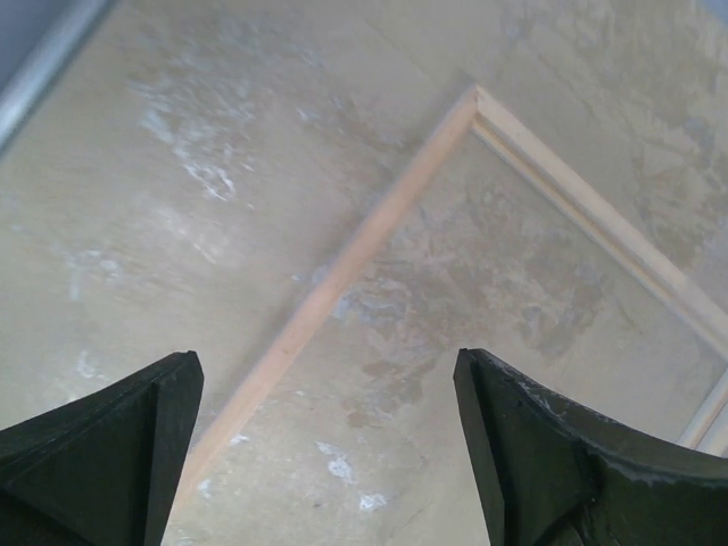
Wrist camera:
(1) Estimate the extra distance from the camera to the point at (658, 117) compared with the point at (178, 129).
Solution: Approximately 70 millimetres.
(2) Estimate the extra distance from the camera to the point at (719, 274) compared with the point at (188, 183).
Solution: Approximately 86 millimetres.
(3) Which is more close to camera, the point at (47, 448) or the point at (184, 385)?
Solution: The point at (47, 448).
